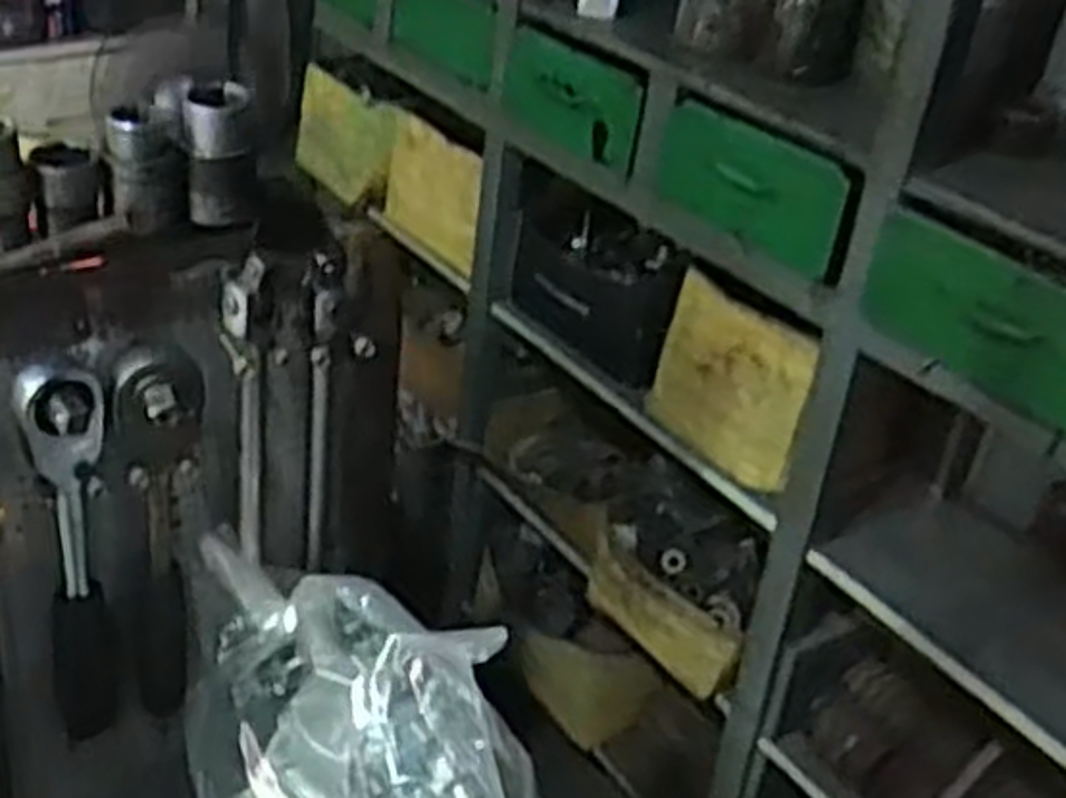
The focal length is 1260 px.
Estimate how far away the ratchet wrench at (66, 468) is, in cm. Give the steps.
Opposite edges: (57, 361), (76, 742)
Physical size parallel to the image plane ≈ 19.7 cm
Size in pixels = √((76 − 57)² + (742 − 361)²) = 381 px
Distance = focal length × physical size / size in pixels = 1260 × 19.7 / 381 = 65.1 cm
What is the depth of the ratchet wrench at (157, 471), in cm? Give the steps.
Opposite edges: (157, 345), (157, 716)
Physical size parallel to the image plane ≈ 19.5 cm
Size in pixels = 716 − 345 = 371 px
Distance = focal length × physical size / size in pixels = 1260 × 19.5 / 371 = 66.2 cm
